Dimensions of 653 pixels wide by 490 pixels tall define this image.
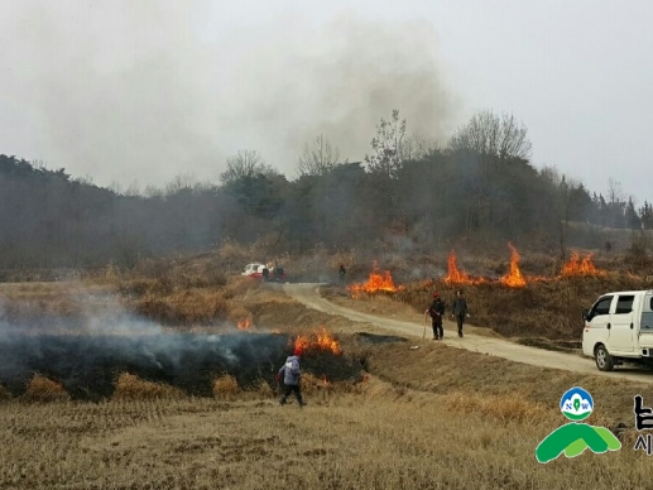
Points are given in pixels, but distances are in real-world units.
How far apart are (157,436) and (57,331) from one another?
13.7m

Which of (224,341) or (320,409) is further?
(224,341)

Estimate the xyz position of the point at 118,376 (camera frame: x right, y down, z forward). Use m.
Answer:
(-6.54, 4.14, 21.01)

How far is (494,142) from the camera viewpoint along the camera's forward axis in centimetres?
7350

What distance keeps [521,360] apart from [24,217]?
48.7 metres

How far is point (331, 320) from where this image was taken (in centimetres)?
3555

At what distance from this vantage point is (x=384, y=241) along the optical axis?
67.9 metres

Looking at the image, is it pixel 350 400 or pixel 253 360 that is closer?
pixel 350 400

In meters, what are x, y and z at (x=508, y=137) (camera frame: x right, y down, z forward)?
(19.64, -11.67, 73.42)

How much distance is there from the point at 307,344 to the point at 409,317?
14.1m

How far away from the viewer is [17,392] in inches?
771

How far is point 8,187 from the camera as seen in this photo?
194ft

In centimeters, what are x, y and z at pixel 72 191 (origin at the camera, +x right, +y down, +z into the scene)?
(-2950, -624, 7763)

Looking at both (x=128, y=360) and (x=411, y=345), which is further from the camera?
(x=411, y=345)

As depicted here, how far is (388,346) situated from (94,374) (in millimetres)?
11245

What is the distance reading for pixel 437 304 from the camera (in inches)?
1104

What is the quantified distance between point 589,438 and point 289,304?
99.8 feet

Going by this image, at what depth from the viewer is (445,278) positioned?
46857mm

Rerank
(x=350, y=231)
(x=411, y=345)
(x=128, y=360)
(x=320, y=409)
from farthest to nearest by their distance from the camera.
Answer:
(x=350, y=231)
(x=411, y=345)
(x=128, y=360)
(x=320, y=409)

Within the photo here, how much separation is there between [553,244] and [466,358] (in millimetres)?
57039

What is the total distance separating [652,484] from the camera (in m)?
9.09

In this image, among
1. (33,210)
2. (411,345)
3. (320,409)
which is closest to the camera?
(320,409)

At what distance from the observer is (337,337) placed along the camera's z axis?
89.2 feet
